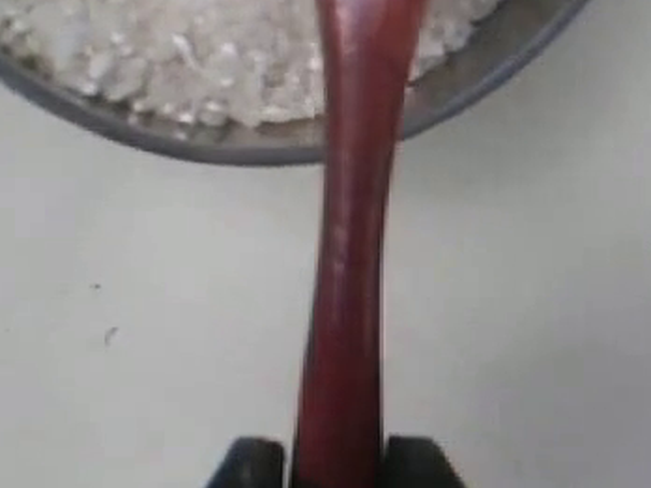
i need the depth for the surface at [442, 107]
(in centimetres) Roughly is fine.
Around 15 cm.

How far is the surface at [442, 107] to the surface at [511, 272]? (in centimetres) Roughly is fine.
Around 12 cm.

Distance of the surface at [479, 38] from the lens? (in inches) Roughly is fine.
Around 6 in.

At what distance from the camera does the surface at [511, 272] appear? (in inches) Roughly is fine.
Around 10 in.

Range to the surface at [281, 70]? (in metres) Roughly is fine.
Around 0.15 m.

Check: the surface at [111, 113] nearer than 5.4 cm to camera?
No.

